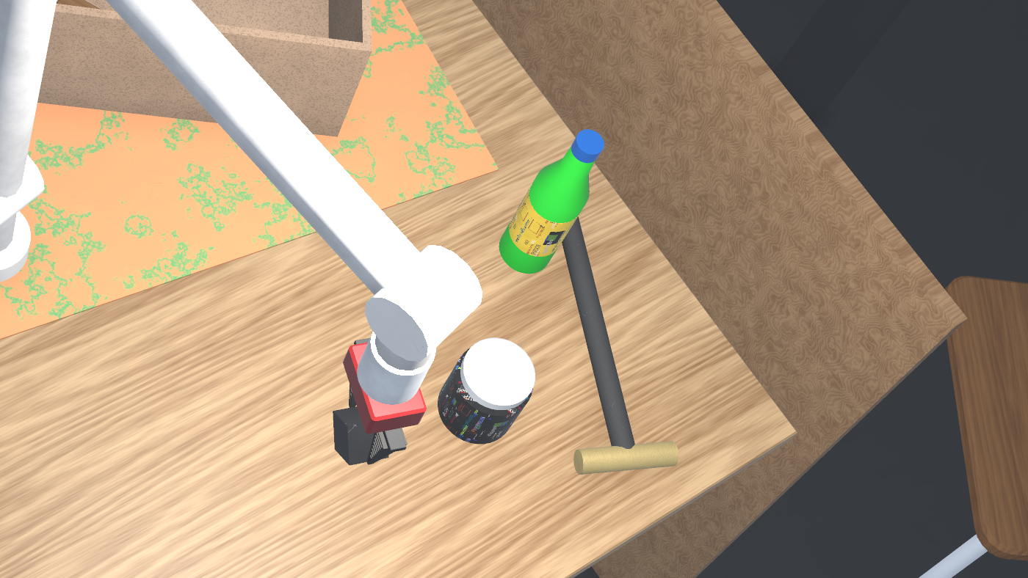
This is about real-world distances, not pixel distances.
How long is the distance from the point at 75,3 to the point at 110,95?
116 millimetres

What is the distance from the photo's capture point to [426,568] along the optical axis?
205.8cm

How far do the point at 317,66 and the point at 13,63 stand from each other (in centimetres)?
45.6

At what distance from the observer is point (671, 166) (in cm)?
252.8

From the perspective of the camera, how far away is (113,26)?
2063 mm

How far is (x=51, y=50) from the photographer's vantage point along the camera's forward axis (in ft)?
6.87

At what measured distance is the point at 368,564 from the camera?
6.699ft

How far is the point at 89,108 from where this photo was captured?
2.19m

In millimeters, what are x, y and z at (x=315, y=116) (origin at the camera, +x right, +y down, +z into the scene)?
(-217, -189, 2227)

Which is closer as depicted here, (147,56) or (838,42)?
(147,56)

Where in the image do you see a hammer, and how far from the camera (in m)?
(606, 378), 2.194 m

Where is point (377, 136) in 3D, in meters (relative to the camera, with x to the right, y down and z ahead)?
(-0.153, -0.170, 2.281)

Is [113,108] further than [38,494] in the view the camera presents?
Yes

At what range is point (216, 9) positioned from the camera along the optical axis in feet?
7.53

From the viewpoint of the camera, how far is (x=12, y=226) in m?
2.02

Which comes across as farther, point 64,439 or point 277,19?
point 277,19

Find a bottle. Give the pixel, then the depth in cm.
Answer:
(551, 207), 213.8 cm

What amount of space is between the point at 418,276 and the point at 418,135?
728 millimetres

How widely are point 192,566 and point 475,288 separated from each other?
21.51 inches
